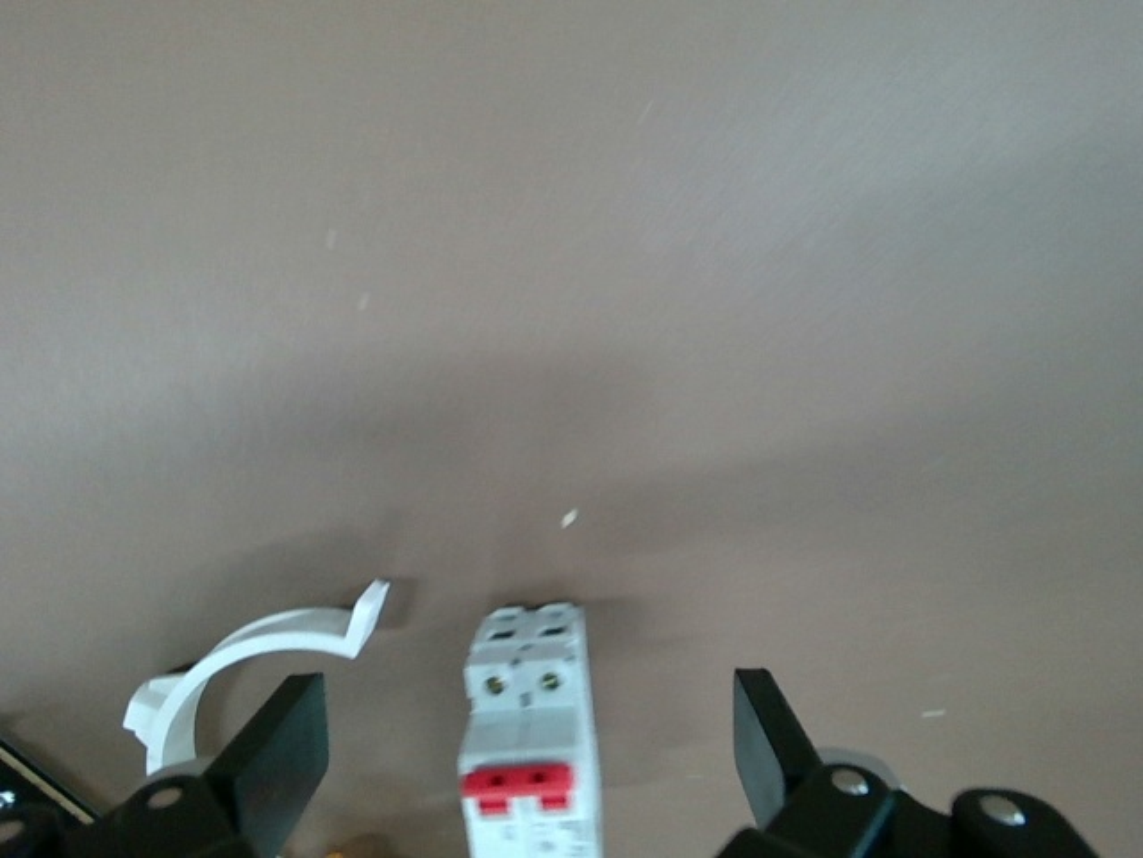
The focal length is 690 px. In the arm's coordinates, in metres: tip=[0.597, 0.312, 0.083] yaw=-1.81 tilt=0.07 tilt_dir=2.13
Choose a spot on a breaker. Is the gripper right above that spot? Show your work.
Breaker: pixel (529, 755)
Spot straight below the gripper: (554, 558)
Error right in the image ~ -0.004 m
Error up in the image ~ -0.036 m
Image right, in the arm's axes = (cos(yaw), sin(yaw)) = (cos(-1.81), sin(-1.81)) = (-0.237, -0.972)
Image up, in the arm's axes = (-sin(yaw), cos(yaw)) = (0.972, -0.237)
Move = error right * image right + error up * image up = -0.004 * (-0.237, -0.972) + (-0.036) * (0.972, -0.237) = (-0.034, 0.012) m
New position = tip + move = (0.597, 0.312) + (-0.034, 0.012) = (0.563, 0.324) m
Length of the move = sqrt((-0.034)**2 + 0.012**2) = 0.036 m
Lined up (within 0.02 m)? 0.036 >= 0.02, so no
